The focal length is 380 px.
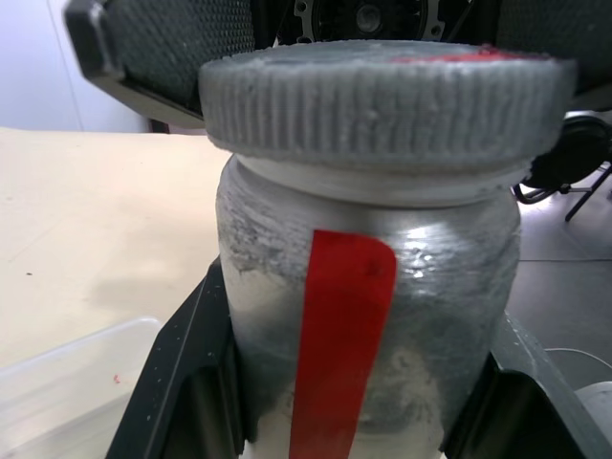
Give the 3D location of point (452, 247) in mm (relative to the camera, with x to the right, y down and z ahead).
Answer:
(21, 2, 55)

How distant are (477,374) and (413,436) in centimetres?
1.5

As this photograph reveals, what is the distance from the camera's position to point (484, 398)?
61 mm

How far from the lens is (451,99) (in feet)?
0.15

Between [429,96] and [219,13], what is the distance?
0.04 meters

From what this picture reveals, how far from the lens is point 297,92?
0.05 m

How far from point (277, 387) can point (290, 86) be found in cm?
4.5

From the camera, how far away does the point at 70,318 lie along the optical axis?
0.29m

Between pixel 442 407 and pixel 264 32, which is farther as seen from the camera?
pixel 264 32

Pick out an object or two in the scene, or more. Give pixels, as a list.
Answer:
- clear plastic box (67, 382)
- jar (383, 287)

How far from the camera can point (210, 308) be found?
2.63 inches

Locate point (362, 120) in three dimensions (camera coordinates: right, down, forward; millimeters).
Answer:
(7, -14, 49)

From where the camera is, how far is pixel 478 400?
6.2cm

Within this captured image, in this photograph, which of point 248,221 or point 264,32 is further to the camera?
point 264,32

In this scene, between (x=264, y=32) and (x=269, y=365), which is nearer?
(x=269, y=365)

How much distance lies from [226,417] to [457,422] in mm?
39

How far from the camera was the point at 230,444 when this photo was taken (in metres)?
0.07

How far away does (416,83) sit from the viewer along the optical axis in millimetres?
46
